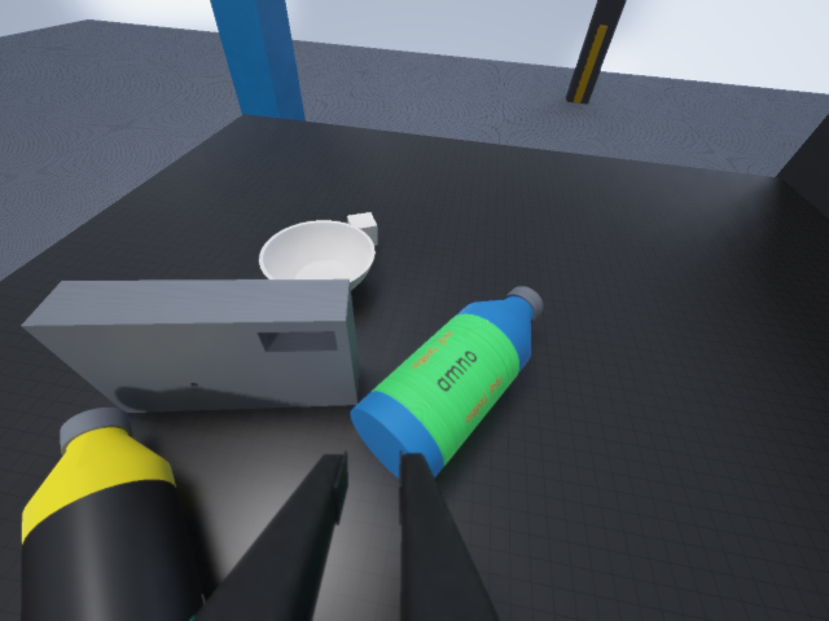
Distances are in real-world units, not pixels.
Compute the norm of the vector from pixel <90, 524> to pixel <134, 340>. Around 8 cm
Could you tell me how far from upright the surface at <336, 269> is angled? Around 89°
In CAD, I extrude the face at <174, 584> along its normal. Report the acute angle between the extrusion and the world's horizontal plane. Around 28°
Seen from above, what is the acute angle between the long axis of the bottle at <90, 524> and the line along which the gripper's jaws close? Around 55°
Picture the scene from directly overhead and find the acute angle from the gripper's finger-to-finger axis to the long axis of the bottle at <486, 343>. Around 48°
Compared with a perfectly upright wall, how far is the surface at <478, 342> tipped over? Around 83°
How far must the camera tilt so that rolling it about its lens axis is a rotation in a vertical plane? Around 47°
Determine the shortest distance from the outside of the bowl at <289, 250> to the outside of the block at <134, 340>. Around 5 cm
